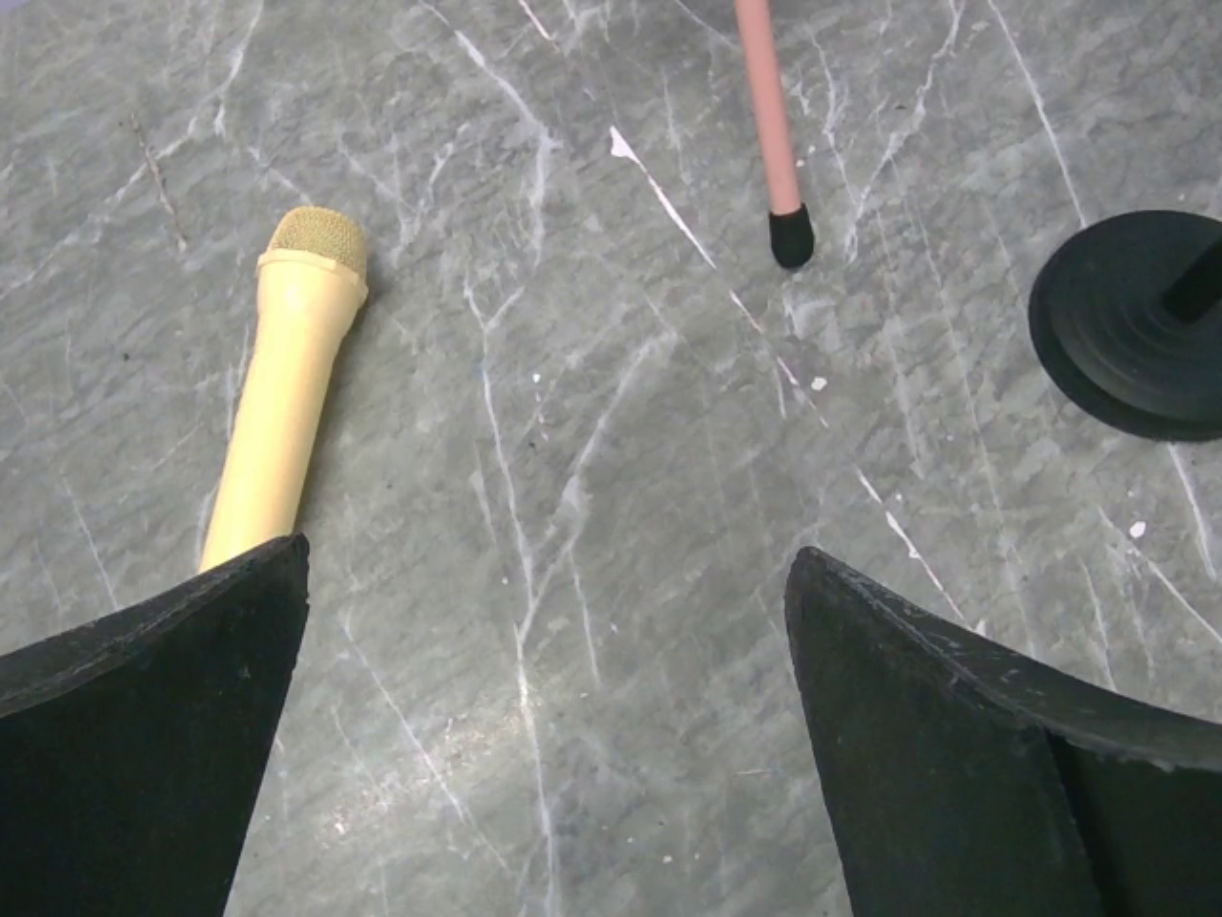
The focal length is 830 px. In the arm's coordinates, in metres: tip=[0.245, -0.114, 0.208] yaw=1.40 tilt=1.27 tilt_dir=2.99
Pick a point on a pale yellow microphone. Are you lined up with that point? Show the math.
Pale yellow microphone: at (314, 262)
Going straight down, the gripper lands at: (597, 692)
Offset right in the image: about -0.121 m
Offset up in the image: about 0.176 m
Image right, in the arm's axes = (cos(yaw), sin(yaw)) = (cos(1.40), sin(1.40)) = (0.170, 0.985)
Image up, in the arm's axes = (-sin(yaw), cos(yaw)) = (-0.985, 0.170)
Move = offset right * image right + offset up * image up = -0.121 * (0.170, 0.985) + 0.176 * (-0.985, 0.170) = (-0.194, -0.089) m
New position = tip + move = (0.245, -0.114) + (-0.194, -0.089) = (0.051, -0.203) m
Distance to move = sqrt((-0.194)^2 + (-0.089)^2) = 0.213 m
Lined up (within 0.02 m)? 0.213 >= 0.02, so no
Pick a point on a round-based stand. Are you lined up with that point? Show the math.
Round-based stand: at (1179, 381)
Going straight down, the gripper lands at: (597, 692)
Offset right in the image: about 0.247 m
Offset up in the image: about 0.124 m
Image right, in the arm's axes = (cos(yaw), sin(yaw)) = (cos(1.40), sin(1.40)) = (0.170, 0.985)
Image up, in the arm's axes = (-sin(yaw), cos(yaw)) = (-0.985, 0.170)
Move = offset right * image right + offset up * image up = 0.247 * (0.170, 0.985) + 0.124 * (-0.985, 0.170) = (-0.080, 0.264) m
New position = tip + move = (0.245, -0.114) + (-0.080, 0.264) = (0.165, 0.150) m
Distance to move = sqrt((-0.080)^2 + 0.264^2) = 0.276 m
Lined up (within 0.02 m)? 0.276 >= 0.02, so no
